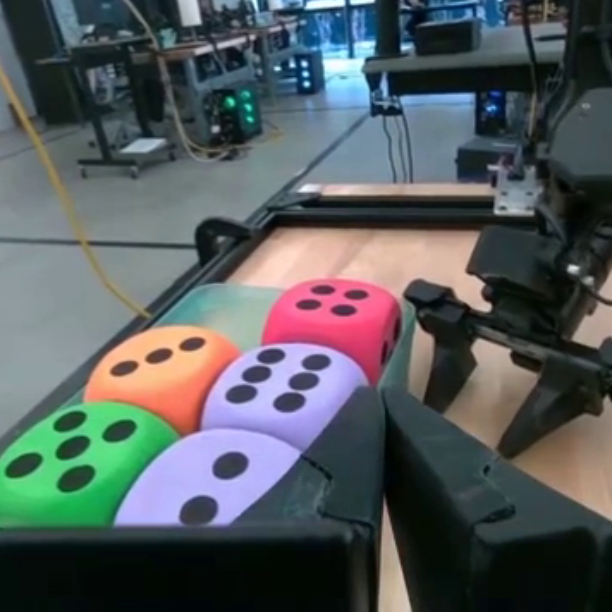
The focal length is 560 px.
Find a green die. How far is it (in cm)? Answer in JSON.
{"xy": [61, 477], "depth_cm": 26.0}
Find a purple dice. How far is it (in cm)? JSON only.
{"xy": [286, 385], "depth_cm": 30.5}
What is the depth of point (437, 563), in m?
0.072
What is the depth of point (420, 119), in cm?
441.2
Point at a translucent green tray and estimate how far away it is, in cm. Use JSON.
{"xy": [226, 308], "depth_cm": 43.3}
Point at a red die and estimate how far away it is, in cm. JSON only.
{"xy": [336, 313], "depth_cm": 36.1}
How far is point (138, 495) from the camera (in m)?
0.246
